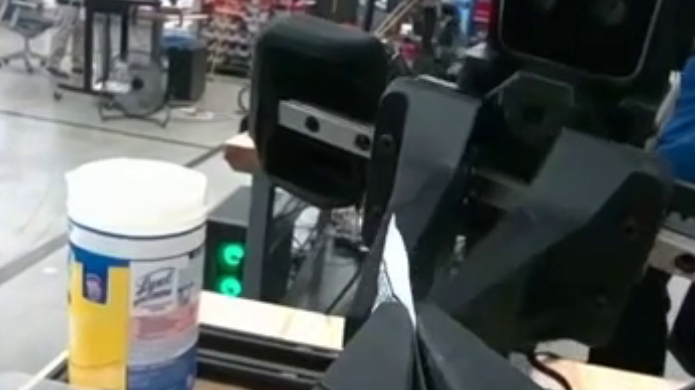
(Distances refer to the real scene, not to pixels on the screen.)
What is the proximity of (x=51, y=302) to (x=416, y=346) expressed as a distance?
258.2cm

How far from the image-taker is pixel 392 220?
0.500ft

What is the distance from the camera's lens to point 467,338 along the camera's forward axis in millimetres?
90

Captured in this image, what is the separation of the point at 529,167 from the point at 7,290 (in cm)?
263.6

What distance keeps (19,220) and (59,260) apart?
51.7 cm

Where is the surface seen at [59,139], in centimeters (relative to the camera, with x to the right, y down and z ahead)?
(-199.4, -37.9, 454.4)

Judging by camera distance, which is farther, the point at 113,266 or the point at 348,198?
the point at 113,266

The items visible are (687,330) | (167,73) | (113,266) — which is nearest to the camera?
(687,330)

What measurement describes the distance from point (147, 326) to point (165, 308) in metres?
0.019

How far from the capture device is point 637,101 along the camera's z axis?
185 millimetres

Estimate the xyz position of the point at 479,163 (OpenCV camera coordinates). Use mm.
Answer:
(39, -9, 195)

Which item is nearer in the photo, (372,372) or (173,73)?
(372,372)

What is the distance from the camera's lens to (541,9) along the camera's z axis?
0.184 m

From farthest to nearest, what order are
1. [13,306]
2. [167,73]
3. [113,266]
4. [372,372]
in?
[167,73] → [13,306] → [113,266] → [372,372]

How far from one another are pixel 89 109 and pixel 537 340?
5608 mm

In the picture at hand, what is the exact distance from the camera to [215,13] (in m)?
5.339

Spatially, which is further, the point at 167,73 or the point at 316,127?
the point at 167,73

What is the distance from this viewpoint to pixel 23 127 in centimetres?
469.0

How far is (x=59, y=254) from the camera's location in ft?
9.128

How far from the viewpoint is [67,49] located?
561.5cm

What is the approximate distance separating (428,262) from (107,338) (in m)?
0.405

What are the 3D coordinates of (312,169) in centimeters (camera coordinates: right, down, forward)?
(-1.2, -0.9, 23.3)

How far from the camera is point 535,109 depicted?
0.625 ft
